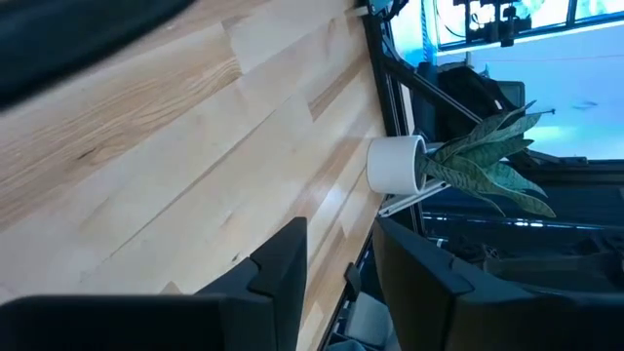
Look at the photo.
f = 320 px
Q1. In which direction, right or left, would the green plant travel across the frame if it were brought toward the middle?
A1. left

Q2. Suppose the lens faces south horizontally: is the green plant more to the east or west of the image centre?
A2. west

